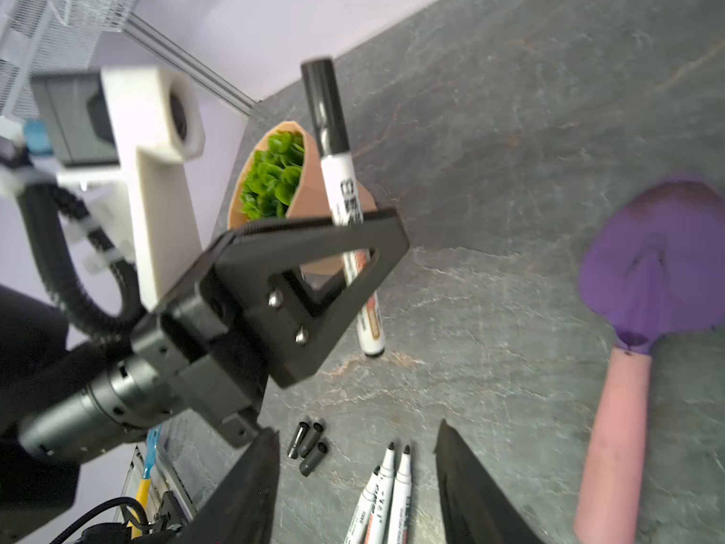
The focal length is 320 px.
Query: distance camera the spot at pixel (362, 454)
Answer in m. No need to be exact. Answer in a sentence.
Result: The image puts the spot at pixel (362, 454) at a depth of 0.31 m.
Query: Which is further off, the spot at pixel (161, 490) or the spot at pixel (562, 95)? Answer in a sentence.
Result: Looking at the spot at pixel (161, 490) and the spot at pixel (562, 95), the one further back is the spot at pixel (161, 490).
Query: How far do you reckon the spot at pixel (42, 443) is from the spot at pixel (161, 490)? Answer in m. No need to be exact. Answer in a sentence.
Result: Between the spot at pixel (42, 443) and the spot at pixel (161, 490), the distance is 0.55 m.
